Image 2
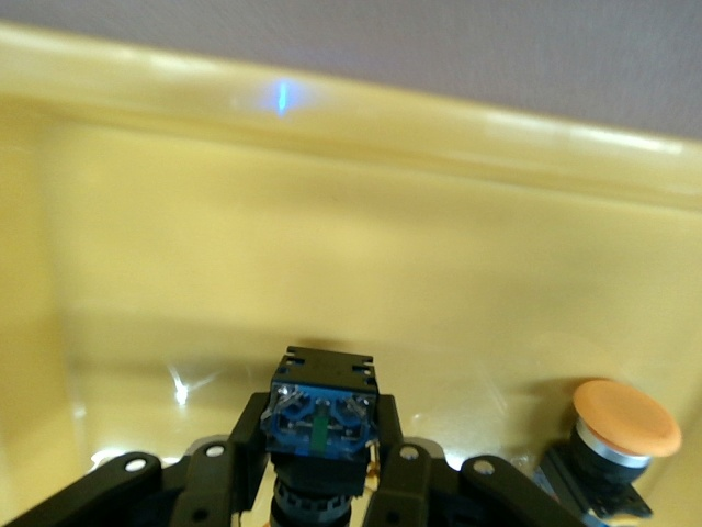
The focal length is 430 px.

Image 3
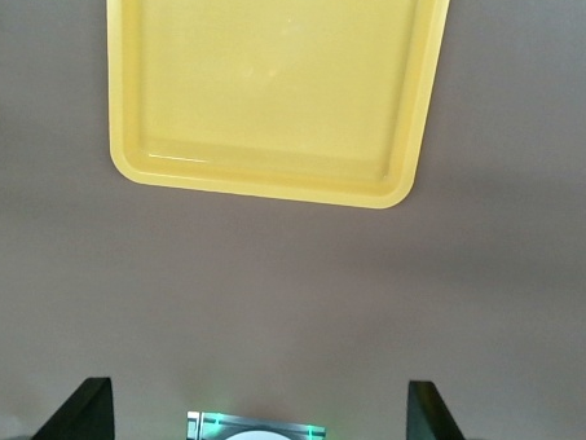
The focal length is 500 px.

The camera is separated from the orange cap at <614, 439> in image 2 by 6.5 in.
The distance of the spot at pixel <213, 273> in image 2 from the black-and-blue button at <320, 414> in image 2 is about 2.4 in.
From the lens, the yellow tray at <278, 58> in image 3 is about 20.9 in away.
